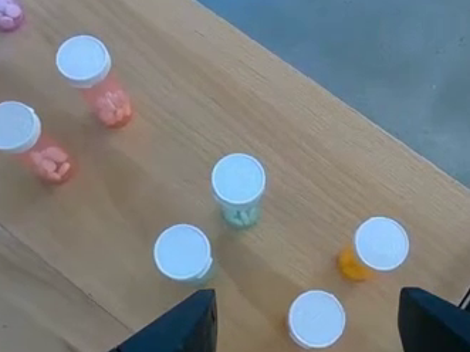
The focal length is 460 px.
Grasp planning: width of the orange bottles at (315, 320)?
approx. 2.7 centimeters
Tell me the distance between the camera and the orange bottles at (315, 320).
approx. 21.3 centimeters
